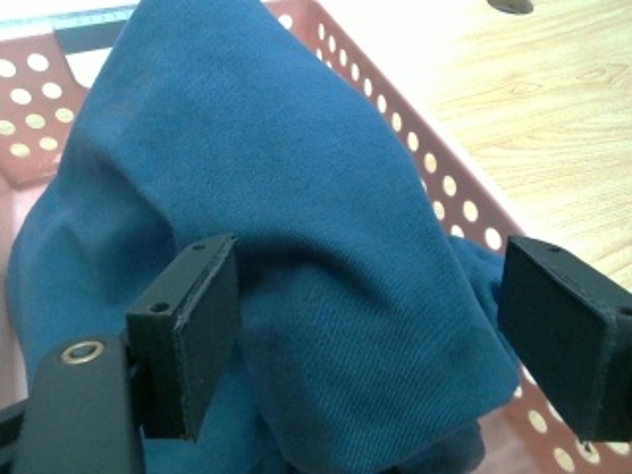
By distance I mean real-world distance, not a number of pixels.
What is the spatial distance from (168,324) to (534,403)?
157mm

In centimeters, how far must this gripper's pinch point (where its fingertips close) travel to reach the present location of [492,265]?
4.3

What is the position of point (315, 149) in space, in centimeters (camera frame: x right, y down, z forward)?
(0.0, -2.4, 11.8)

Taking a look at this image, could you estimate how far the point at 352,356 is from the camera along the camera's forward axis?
0.343 ft

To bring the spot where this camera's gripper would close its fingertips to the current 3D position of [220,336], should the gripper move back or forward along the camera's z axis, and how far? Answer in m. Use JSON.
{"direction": "back", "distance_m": 0.028}

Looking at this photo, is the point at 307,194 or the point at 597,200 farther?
the point at 597,200

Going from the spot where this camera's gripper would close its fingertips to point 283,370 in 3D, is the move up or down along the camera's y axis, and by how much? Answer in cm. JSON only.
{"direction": "down", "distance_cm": 2.8}

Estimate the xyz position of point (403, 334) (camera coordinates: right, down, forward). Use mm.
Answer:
(21, 24, 104)

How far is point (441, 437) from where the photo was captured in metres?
0.103

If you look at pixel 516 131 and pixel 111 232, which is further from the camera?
pixel 516 131

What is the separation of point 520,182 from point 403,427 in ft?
0.749

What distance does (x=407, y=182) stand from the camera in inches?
4.52

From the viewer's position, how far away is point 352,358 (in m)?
0.104

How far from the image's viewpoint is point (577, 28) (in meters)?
0.412

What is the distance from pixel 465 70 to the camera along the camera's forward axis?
360mm

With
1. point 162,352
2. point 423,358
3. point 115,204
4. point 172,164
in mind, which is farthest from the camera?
point 115,204

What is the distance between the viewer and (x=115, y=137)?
0.148m

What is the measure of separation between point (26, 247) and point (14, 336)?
0.043 meters

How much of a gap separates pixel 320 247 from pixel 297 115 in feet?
0.136

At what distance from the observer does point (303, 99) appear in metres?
0.126

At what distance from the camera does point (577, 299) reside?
0.235 feet

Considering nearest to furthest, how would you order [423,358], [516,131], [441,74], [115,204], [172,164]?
[423,358]
[172,164]
[115,204]
[516,131]
[441,74]

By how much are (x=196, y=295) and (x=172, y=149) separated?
0.072m

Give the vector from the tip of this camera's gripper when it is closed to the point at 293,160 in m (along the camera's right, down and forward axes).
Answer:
(-0.020, -0.028, 0.004)

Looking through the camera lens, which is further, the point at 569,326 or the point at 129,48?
the point at 129,48

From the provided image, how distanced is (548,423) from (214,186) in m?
0.152

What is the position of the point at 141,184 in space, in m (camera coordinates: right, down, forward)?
(-0.054, -0.016, 0.136)
